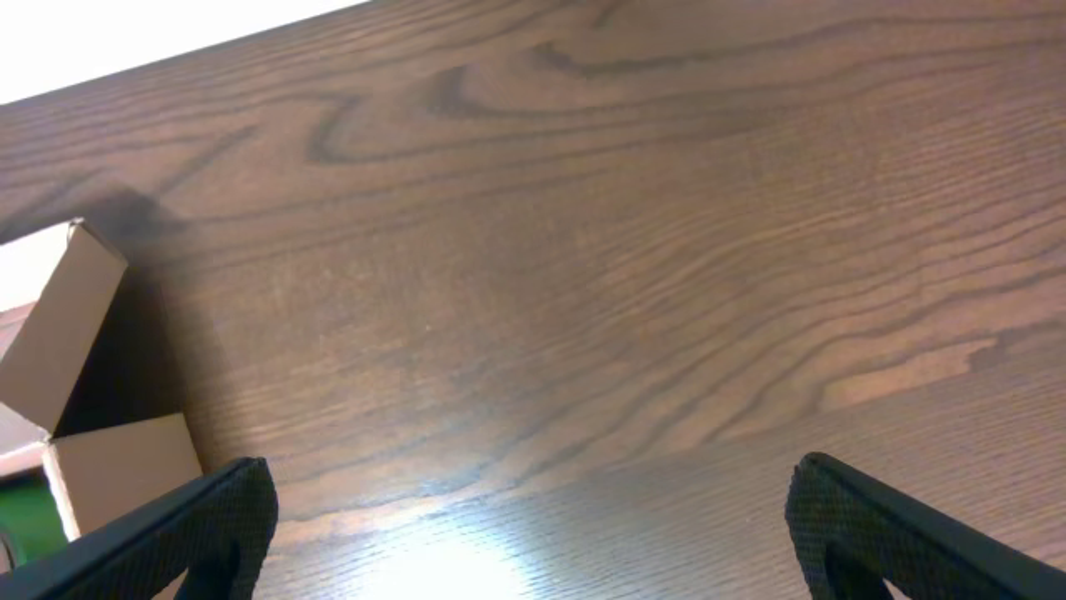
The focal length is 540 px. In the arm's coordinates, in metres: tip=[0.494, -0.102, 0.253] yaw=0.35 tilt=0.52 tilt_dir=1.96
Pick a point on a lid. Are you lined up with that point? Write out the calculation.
Lid: pixel (60, 267)
Where the gripper would land: (538, 389)
Error right in the picture ~ -0.272 m
Error up in the picture ~ 0.071 m
Picture right, in the arm's axes = (cos(yaw), sin(yaw)) = (cos(0.35), sin(0.35)) = (0.939, 0.343)
Picture up, in the arm's axes = (-sin(yaw), cos(yaw)) = (-0.343, 0.939)
Move = error right * picture right + error up * picture up = -0.272 * (0.939, 0.343) + 0.071 * (-0.343, 0.939) = (-0.280, -0.027) m
New position = tip + move = (0.494, -0.102) + (-0.280, -0.027) = (0.214, -0.129) m
Distance to move = sqrt((-0.280)**2 + (-0.027)**2) = 0.281 m
Lined up (within 0.02 m)? 0.281 >= 0.02, so no
